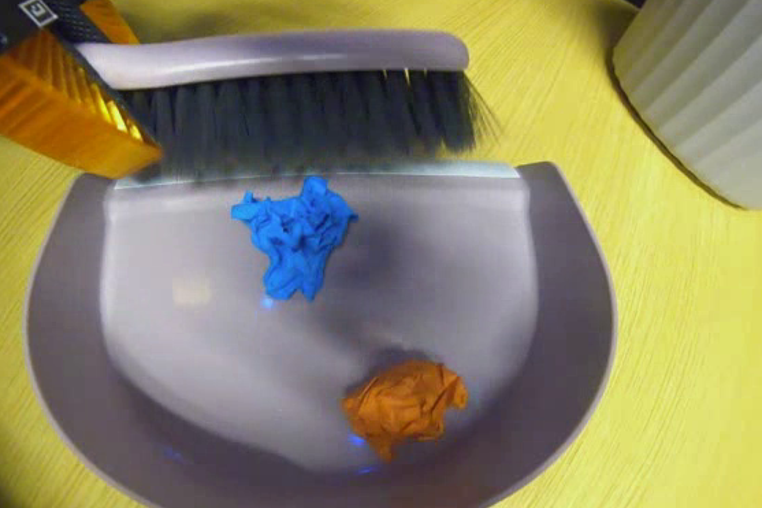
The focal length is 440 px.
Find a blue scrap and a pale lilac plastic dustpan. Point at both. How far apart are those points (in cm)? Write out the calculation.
Blue scrap: pixel (298, 226), depth ≈ 17.2 cm
Pale lilac plastic dustpan: pixel (194, 373), depth ≈ 16.5 cm
Offset across the image ≈ 7.8 cm
Depth offset = 17.2 - 16.5 = 0.7 cm
Distance = √(offset across the image² + depth offset²) = √(7.8² + 0.7²) = 7.8 cm
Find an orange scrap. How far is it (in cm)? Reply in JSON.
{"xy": [401, 404], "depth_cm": 15.4}
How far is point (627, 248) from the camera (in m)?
0.207
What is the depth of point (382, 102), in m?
0.150
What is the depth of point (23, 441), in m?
0.177
